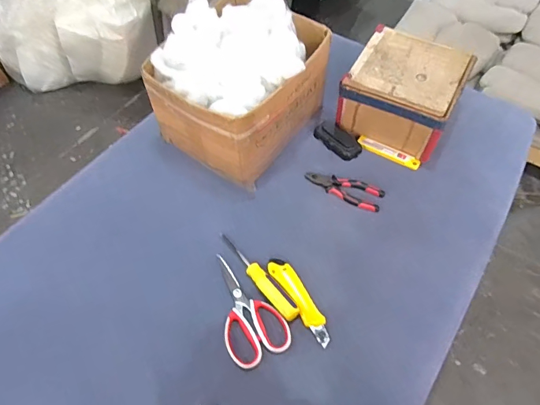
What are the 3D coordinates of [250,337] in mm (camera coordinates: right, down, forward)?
(-31, 216, 649)

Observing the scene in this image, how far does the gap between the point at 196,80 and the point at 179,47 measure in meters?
0.077

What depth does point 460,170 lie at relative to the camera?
2.727ft

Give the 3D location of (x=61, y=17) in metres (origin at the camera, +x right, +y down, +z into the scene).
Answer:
(-0.881, -0.781, 1.682)

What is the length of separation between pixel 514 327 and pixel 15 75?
8.033 feet

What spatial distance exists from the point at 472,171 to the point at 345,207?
0.281 metres

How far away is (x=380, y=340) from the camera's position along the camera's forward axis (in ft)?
2.122

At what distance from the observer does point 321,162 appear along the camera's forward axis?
33.08 inches

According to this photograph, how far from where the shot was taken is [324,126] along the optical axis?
0.879m

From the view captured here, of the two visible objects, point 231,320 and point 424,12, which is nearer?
point 231,320

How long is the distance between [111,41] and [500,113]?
1501 mm

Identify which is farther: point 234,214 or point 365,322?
point 234,214

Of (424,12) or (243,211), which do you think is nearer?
(243,211)

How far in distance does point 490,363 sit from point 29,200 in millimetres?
1837

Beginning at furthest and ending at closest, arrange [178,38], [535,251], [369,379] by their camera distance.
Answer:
[535,251] > [178,38] > [369,379]

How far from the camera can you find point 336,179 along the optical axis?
81.3cm

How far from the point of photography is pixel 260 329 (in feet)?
2.157

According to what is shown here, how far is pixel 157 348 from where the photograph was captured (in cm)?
65.2

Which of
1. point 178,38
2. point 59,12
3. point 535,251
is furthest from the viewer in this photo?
point 59,12

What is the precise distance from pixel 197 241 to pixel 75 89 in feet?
5.999

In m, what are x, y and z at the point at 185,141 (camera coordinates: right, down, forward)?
(-0.173, -0.124, 0.820)

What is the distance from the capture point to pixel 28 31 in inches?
70.09

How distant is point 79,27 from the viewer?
1678 mm
